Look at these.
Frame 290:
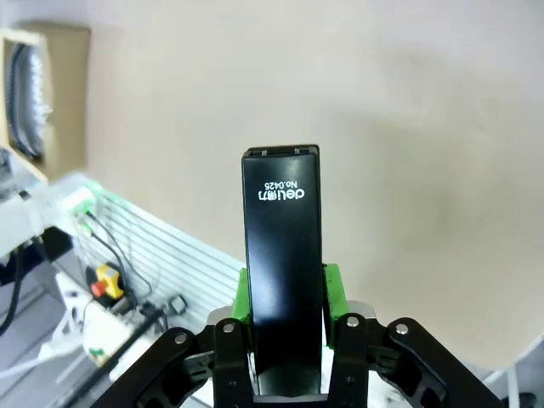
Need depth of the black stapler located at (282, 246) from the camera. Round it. 4 inches
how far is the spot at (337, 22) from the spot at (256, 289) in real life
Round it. 9 inches
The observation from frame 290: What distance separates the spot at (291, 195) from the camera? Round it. 4 inches
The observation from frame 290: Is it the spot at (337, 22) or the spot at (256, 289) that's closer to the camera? the spot at (256, 289)
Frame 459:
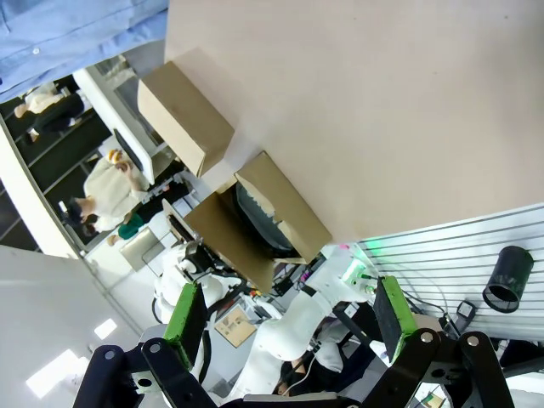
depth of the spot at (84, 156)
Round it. 227 inches
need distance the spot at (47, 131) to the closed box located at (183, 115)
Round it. 148 inches
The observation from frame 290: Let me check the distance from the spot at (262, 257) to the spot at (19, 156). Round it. 22 inches
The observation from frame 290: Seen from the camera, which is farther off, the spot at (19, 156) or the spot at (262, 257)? the spot at (19, 156)
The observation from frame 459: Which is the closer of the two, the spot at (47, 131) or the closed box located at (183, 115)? the closed box located at (183, 115)
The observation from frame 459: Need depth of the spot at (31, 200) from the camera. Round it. 200 inches
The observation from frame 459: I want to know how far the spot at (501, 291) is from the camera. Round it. 18 inches
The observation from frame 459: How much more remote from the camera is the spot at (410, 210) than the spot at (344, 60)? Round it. 4 inches
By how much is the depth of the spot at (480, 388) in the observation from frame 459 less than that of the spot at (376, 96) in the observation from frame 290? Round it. 7 inches
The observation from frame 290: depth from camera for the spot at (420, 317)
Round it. 13 inches
